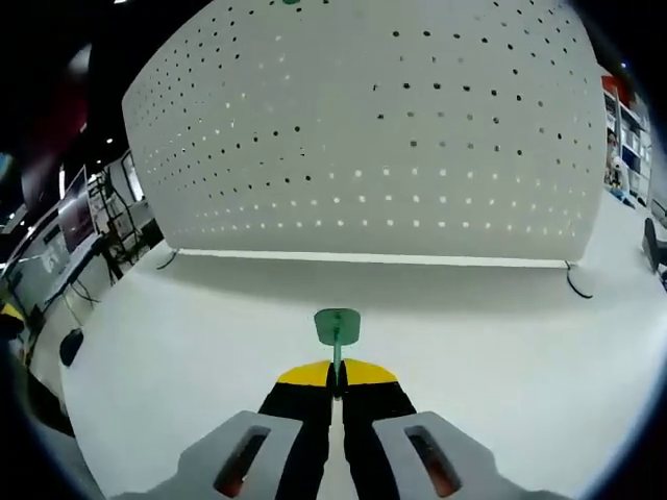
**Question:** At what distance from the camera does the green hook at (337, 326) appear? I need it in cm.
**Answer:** approximately 12.4 centimeters

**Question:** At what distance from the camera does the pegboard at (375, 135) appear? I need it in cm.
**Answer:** approximately 16.7 centimeters

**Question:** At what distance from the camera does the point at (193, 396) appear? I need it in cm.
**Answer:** approximately 13.3 centimeters

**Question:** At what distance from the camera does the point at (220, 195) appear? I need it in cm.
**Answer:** approximately 25.3 centimeters

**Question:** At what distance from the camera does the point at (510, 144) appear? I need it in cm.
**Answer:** approximately 12.8 centimeters

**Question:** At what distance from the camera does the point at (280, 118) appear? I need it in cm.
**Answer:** approximately 17.6 centimeters

